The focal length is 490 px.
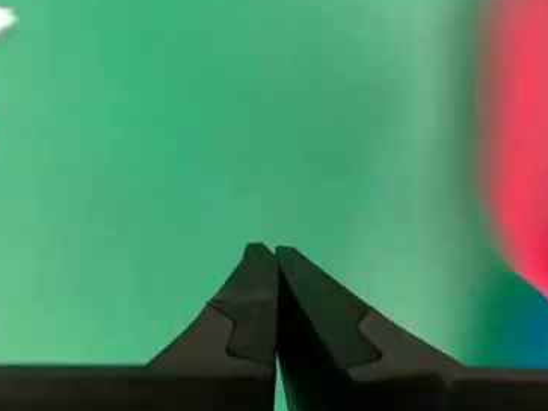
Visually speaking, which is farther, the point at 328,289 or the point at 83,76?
the point at 83,76

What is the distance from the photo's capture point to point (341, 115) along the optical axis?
0.238 m

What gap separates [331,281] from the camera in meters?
0.088

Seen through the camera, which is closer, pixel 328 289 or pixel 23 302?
pixel 328 289

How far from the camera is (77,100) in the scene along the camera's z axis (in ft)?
0.826

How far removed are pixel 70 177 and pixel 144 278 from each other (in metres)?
0.070

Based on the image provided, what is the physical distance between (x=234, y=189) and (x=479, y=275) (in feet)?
0.413

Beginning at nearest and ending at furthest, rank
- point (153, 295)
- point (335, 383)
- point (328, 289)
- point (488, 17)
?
point (335, 383), point (328, 289), point (488, 17), point (153, 295)

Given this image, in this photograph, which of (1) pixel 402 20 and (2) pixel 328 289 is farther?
(1) pixel 402 20

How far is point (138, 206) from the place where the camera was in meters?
0.261

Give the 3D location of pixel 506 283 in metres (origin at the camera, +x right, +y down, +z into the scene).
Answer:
(0.110, 0.037, 0.247)

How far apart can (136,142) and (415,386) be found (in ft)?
0.761

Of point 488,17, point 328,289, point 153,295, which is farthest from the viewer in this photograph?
point 153,295

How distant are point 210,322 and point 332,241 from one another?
0.187 metres

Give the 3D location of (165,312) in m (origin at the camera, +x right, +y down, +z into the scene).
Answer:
(-0.062, 0.060, 0.274)

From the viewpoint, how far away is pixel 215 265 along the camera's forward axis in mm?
264

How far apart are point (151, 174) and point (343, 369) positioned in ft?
0.698

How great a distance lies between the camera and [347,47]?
0.230m

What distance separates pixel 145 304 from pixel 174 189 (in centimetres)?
7.0

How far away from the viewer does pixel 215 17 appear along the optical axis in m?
0.234

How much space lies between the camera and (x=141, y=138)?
253 millimetres

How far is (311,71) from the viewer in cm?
23.5

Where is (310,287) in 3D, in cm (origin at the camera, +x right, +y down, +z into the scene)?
(0.6, 1.4, 8.4)
